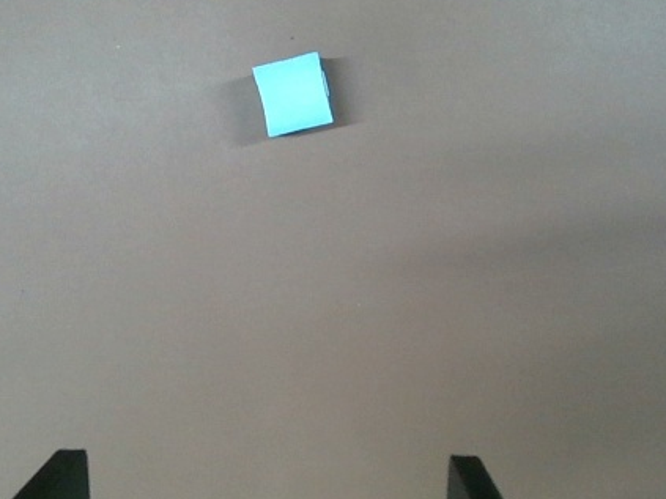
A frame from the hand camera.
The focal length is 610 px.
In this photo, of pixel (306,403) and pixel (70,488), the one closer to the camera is pixel (70,488).
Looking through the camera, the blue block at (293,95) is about 0.53m away.
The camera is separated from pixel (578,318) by 0.64m.
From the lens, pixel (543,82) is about 0.59m away.
